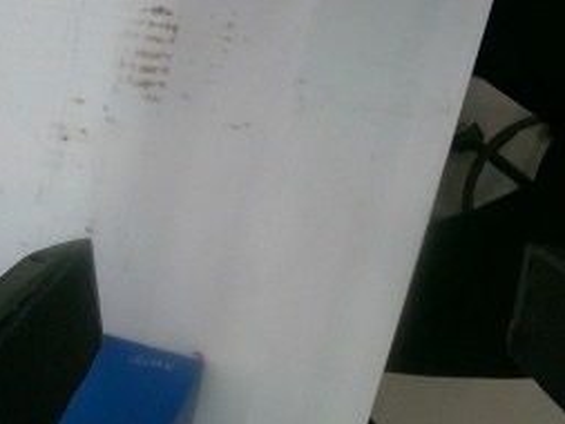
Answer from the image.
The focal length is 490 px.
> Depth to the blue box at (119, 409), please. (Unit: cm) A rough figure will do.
It's 29 centimetres away.
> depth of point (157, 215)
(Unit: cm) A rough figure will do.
Close to 38 centimetres.
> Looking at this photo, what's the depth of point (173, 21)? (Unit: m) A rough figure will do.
Depth: 0.37 metres.
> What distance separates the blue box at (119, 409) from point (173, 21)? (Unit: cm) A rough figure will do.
That's roughly 28 centimetres.
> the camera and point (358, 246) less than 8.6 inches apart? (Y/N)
N
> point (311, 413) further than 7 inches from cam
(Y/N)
Y
